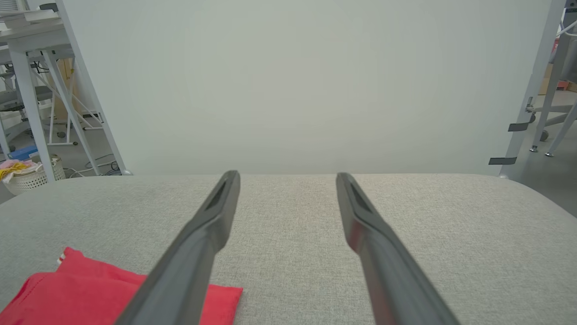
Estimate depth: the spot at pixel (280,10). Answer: Approximately 54.0 cm.
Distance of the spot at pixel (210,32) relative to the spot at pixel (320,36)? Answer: Approximately 27.2 cm.
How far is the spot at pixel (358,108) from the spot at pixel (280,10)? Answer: Approximately 30.0 cm.
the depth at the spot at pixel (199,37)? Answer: Approximately 59.3 cm.
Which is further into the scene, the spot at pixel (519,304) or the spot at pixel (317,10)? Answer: The spot at pixel (317,10).
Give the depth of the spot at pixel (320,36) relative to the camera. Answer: Approximately 55.5 cm.
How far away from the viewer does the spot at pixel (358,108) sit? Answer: Approximately 62.3 cm.
